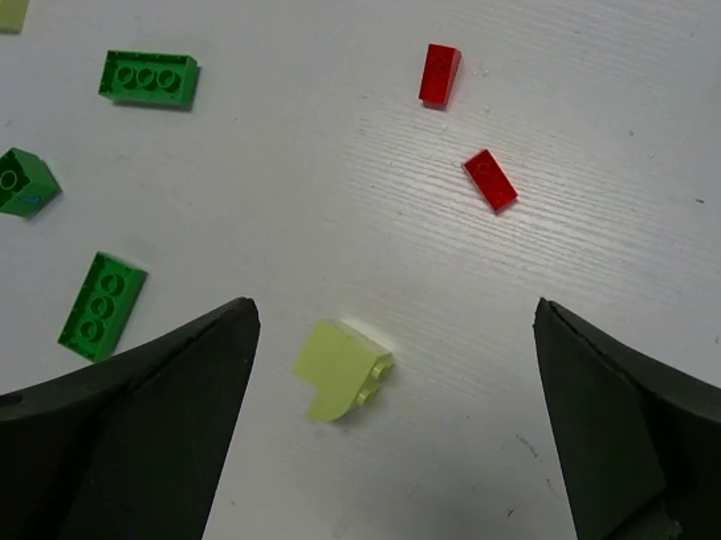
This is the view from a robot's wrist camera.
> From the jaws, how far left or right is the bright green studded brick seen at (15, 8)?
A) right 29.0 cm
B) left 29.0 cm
B) left 29.0 cm
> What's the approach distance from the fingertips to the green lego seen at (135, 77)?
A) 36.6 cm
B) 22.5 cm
B) 22.5 cm
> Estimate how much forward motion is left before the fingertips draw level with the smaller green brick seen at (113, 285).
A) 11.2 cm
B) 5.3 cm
A) 11.2 cm
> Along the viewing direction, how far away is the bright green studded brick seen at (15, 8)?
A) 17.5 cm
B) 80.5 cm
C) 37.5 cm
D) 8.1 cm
C) 37.5 cm
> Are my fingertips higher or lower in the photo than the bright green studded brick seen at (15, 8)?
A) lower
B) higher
A) lower
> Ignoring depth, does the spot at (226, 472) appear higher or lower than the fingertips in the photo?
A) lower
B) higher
A) lower
